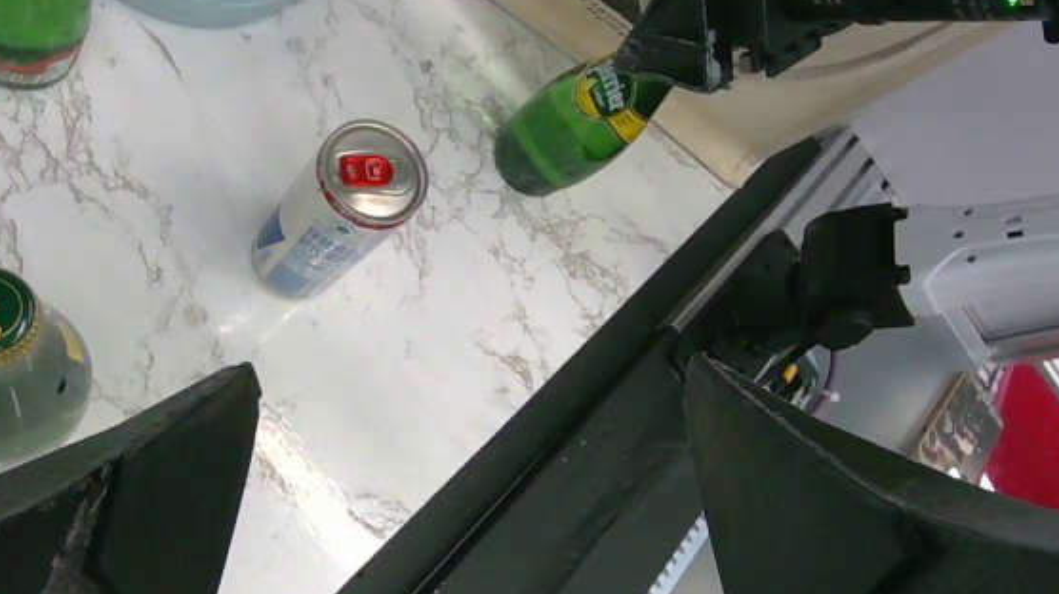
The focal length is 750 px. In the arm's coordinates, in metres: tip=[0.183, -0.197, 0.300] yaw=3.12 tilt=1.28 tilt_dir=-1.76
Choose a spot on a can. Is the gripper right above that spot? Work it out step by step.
Can: pixel (360, 189)
Where the gripper would land: (212, 490)
Error right in the image: about 0.026 m
Error up in the image: about 0.121 m
Image right, in the arm's axes = (cos(yaw), sin(yaw)) = (cos(3.12), sin(3.12)) = (-1.000, 0.022)
Image up, in the arm's axes = (-sin(yaw), cos(yaw)) = (-0.022, -1.000)
Move = error right * image right + error up * image up = 0.026 * (-1.000, 0.022) + 0.121 * (-0.022, -1.000) = (-0.029, -0.120) m
New position = tip + move = (0.183, -0.197) + (-0.029, -0.120) = (0.154, -0.317) m
Distance to move = sqrt((-0.029)^2 + (-0.120)^2) = 0.123 m
Lined up (within 0.02 m)? 0.123 >= 0.02, so no
